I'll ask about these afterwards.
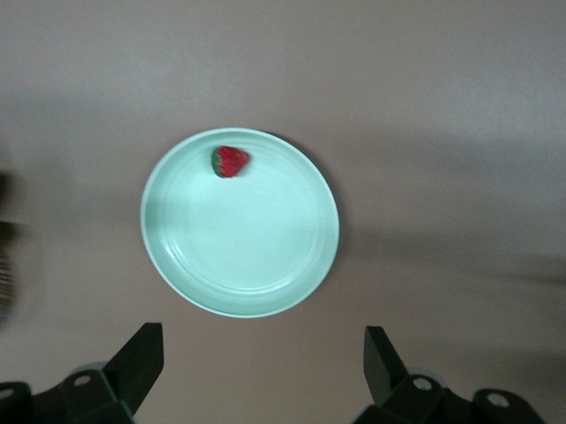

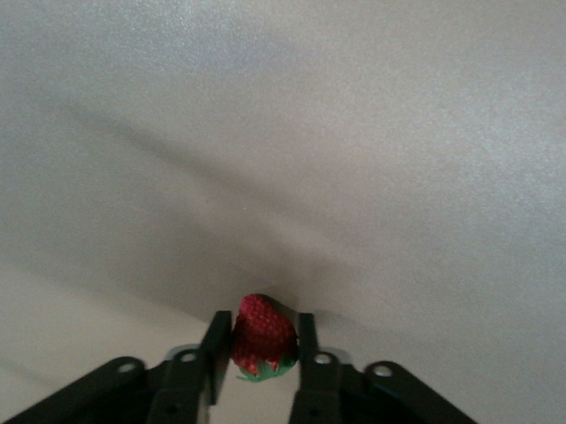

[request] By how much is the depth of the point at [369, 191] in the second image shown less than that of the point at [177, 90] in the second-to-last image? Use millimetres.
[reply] 190 millimeters
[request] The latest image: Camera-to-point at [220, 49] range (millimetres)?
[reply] 135 millimeters
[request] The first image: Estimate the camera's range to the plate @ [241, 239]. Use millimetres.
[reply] 368 millimeters
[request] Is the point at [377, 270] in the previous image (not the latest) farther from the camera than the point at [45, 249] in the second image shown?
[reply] yes
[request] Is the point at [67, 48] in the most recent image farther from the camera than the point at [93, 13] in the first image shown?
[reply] no
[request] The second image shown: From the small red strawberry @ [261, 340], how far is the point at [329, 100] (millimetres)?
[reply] 103 millimeters
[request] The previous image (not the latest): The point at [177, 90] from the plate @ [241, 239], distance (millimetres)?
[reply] 163 millimeters
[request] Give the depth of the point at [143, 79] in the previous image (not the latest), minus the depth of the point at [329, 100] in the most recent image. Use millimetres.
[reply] 198 millimeters
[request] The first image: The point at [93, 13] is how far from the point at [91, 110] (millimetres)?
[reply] 89 millimeters
